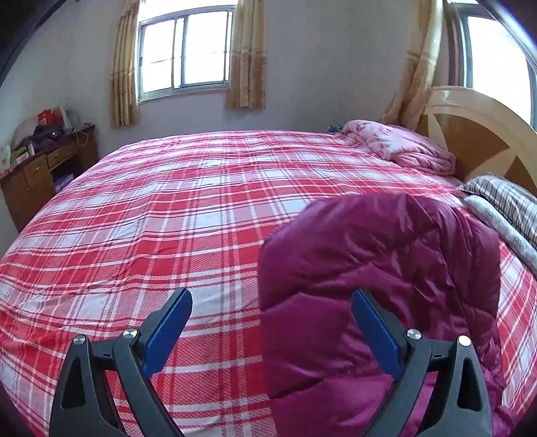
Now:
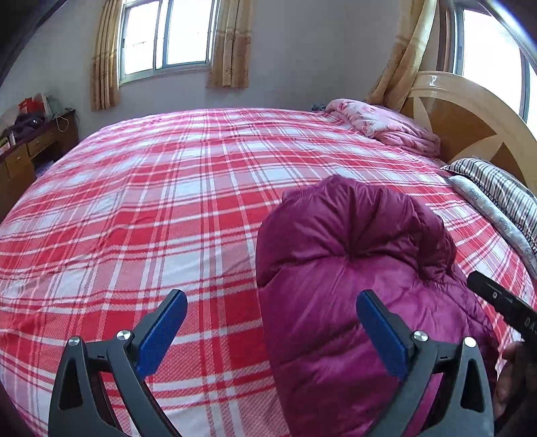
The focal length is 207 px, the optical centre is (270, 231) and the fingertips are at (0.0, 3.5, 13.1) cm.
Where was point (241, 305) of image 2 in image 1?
[258, 338]
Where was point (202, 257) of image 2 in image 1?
[222, 291]
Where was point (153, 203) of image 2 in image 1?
[175, 234]
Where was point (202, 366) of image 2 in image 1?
[220, 392]
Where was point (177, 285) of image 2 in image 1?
[199, 317]
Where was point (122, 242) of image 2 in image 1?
[145, 271]
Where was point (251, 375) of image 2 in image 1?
[264, 402]
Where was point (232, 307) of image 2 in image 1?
[250, 340]
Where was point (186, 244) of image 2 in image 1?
[207, 278]
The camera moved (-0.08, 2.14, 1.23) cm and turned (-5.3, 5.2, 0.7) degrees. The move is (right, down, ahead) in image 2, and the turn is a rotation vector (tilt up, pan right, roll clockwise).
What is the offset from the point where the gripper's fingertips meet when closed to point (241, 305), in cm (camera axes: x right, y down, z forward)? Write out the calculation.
In image 1: (258, 338)
Lens distortion: too large to triangulate
Depth ≈ 18.5 cm
Right of the camera ≈ -2.7 cm
Down from the camera ≈ 7.0 cm
From the fingertips = (right, down, depth) − fingertips = (-2.7, 7.0, 18.5) − (0.0, 3.5, 13.1) = (-2.7, 3.5, 5.4) cm
Between the fingers? no
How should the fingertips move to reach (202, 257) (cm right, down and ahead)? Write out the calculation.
In image 1: (222, 291)
Lens distortion: too large to triangulate
Depth ≈ 22.3 cm
Right of the camera ≈ -7.6 cm
Down from the camera ≈ 3.0 cm
From the fingertips = (right, down, depth) − fingertips = (-7.6, 3.0, 22.3) − (0.0, 3.5, 13.1) = (-7.6, -0.5, 9.2) cm
Between the fingers? no
